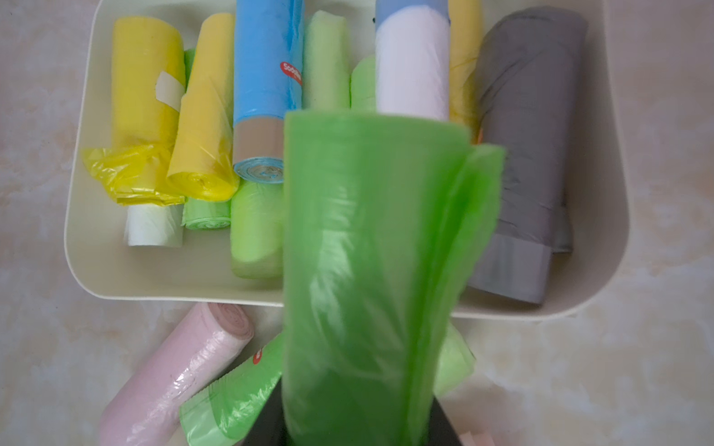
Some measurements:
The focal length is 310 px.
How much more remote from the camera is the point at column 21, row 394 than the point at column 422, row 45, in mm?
127 mm
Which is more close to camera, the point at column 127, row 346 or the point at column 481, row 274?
The point at column 481, row 274
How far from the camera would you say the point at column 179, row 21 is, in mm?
268 mm
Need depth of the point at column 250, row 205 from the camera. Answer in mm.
225 mm
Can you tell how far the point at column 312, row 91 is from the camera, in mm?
224 mm
